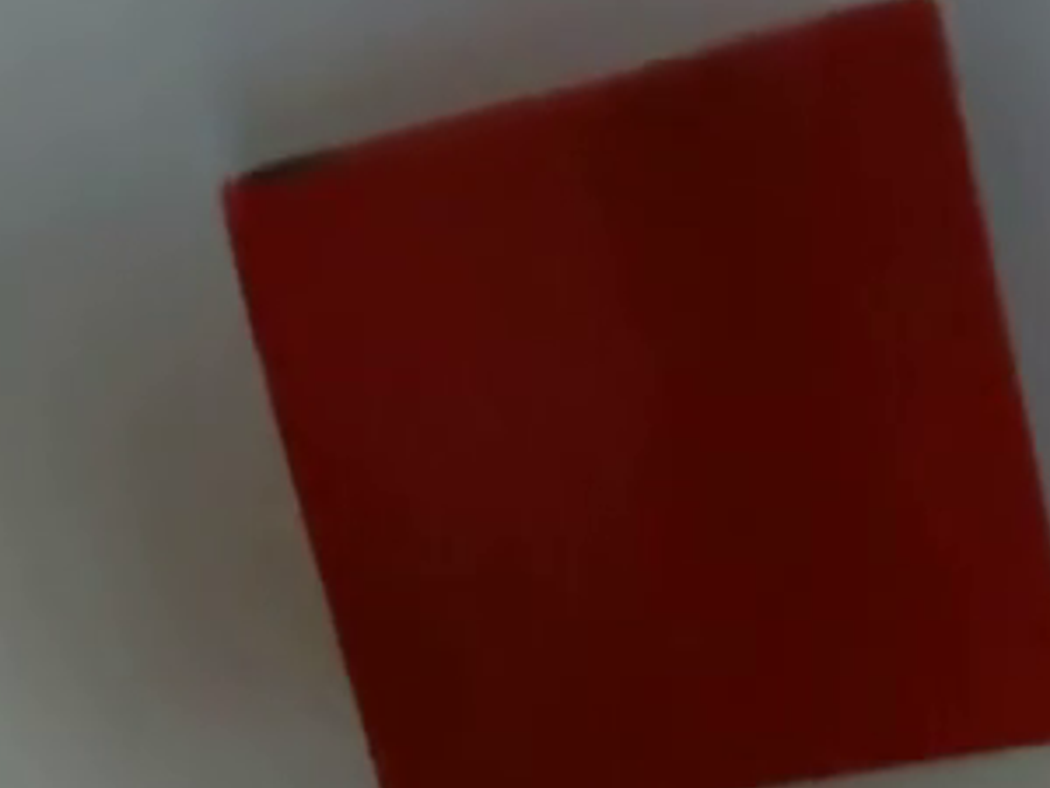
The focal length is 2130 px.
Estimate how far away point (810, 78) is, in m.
0.137
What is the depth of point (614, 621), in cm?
14.7
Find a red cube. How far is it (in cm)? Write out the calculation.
Pixel: (638, 362)
Opposite edges: (304, 519), (1008, 362)
Apparent size = √((1008 - 304)² + (519 - 362)²) = 721 px
Physical size ≈ 4.8 cm
Distance from the camera = focal length × physical size / apparent size = 2130 × 4.8 / 721 = 14.2 cm
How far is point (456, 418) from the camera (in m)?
0.147
